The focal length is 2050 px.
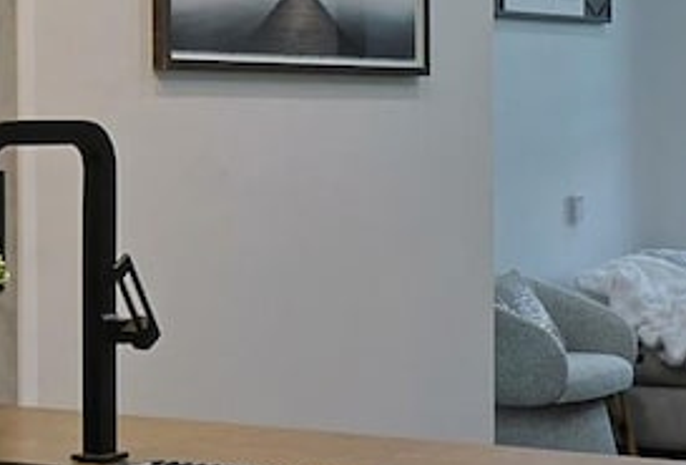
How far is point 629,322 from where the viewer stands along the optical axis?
780 centimetres

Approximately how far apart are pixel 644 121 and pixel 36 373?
546cm

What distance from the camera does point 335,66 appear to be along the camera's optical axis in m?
4.72

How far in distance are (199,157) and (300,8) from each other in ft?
1.56

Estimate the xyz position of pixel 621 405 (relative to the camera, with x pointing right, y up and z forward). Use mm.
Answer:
(1058, -660, 7750)

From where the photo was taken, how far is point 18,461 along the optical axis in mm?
2467

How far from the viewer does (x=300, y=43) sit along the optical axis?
461 centimetres

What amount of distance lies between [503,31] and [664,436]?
1673 millimetres

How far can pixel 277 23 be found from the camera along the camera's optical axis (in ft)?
14.9

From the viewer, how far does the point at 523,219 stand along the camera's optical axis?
7911 mm

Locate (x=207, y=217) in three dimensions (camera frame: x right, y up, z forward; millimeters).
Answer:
(-284, 32, 4361)

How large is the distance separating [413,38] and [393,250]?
0.52 meters

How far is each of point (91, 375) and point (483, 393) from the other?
2.97 meters

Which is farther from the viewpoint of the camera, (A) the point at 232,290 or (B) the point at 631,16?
(B) the point at 631,16

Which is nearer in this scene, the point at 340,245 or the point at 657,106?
the point at 340,245

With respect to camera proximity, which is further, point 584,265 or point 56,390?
point 584,265

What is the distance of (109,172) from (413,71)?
2.55 m

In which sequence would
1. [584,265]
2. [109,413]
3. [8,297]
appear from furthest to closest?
[584,265]
[8,297]
[109,413]

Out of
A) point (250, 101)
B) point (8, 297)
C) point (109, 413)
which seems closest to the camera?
point (109, 413)

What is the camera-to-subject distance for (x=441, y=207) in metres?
5.12

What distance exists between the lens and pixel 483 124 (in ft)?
17.3

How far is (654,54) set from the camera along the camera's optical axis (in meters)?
8.94

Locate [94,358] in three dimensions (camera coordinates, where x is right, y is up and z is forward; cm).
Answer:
(-29, -15, 245)
